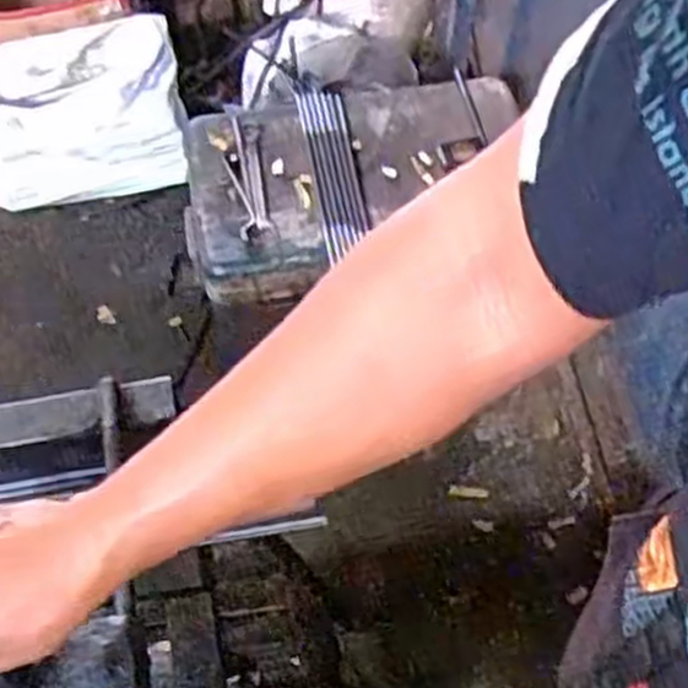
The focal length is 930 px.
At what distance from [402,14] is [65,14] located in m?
0.656

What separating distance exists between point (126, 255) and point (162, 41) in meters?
0.432

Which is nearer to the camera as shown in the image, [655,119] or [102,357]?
[655,119]

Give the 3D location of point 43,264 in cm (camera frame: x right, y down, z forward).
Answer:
(-61.1, -16.0, 188.0)

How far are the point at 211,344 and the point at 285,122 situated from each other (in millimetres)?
532

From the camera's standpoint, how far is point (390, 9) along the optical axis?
1904 mm

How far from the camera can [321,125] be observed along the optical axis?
4.649 ft

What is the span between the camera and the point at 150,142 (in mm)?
1692

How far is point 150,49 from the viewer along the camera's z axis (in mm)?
1690

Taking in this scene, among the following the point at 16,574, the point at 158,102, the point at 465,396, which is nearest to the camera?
the point at 465,396

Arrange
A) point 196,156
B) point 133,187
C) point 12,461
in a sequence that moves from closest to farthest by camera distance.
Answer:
1. point 12,461
2. point 196,156
3. point 133,187

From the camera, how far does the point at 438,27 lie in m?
1.823

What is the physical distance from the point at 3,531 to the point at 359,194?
98.9 cm

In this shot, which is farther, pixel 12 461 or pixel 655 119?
pixel 12 461

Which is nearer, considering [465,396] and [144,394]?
[465,396]

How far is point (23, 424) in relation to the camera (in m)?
0.737

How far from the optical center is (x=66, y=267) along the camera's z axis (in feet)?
6.161

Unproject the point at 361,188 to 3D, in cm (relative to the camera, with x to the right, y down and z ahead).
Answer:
(2.3, -22.2, 137.0)

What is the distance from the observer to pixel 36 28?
5.476 ft

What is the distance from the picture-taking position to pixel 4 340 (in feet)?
5.748

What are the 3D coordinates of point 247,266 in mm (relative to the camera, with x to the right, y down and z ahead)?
(-130, -101, 1244)

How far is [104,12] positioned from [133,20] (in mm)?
107

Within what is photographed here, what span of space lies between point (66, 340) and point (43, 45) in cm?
52.0
